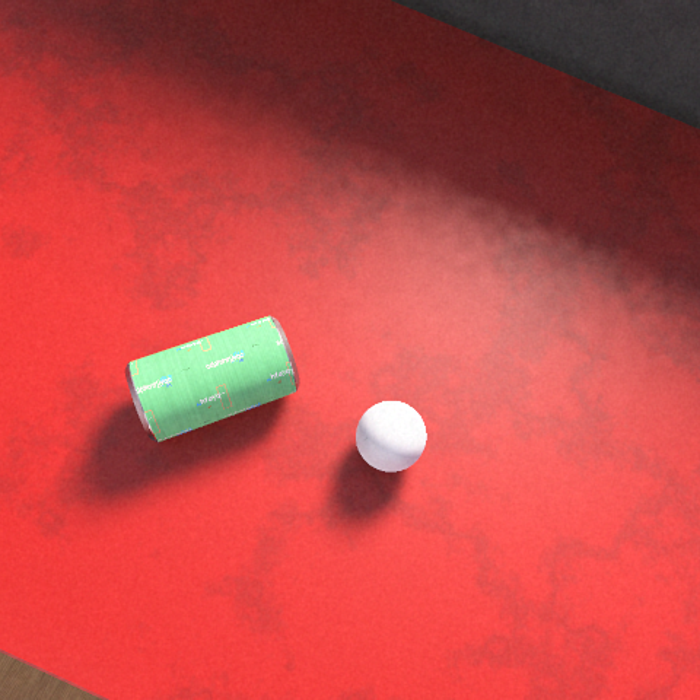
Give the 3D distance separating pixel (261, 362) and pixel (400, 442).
roughly 12.3 centimetres
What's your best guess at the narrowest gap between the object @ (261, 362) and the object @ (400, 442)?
roughly 5.6 centimetres
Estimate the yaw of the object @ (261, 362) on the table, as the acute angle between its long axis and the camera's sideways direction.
roughly 22°
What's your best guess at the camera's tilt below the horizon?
roughly 67°
